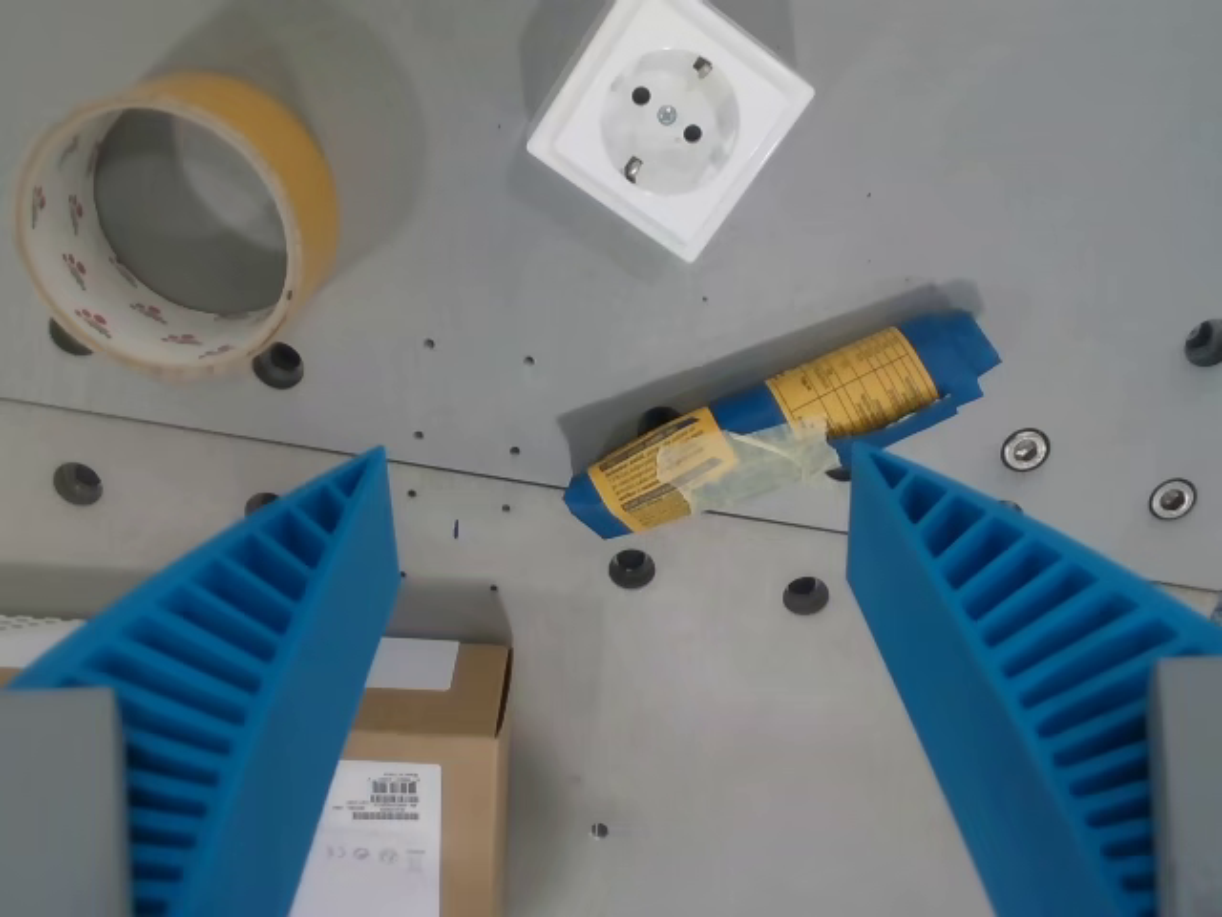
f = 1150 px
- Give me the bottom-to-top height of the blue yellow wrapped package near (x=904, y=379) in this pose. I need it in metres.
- 0.035 metres
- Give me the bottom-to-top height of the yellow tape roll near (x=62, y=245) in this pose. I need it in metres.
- 0.051 metres
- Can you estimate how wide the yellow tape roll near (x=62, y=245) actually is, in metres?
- 0.095 metres
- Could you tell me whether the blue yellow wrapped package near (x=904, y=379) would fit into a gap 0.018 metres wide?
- nope
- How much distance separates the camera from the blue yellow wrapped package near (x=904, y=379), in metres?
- 0.388 metres
